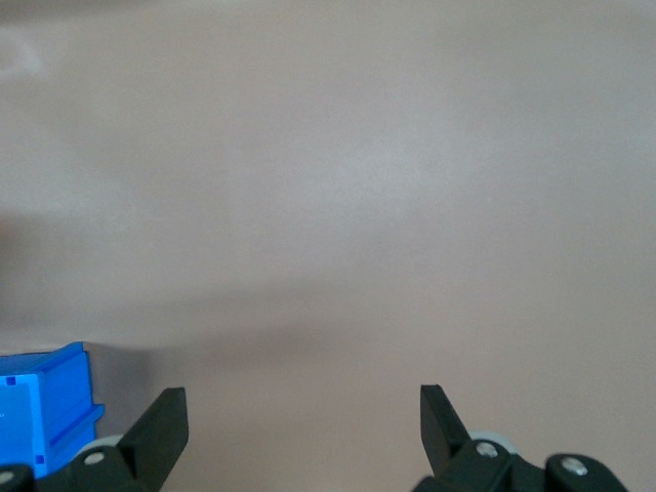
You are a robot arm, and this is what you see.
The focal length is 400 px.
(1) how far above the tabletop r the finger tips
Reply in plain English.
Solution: I'd estimate 0.522 meters.
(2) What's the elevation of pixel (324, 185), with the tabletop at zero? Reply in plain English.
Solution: It's 0.000 meters up.
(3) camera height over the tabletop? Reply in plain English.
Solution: The camera is at 0.681 meters.
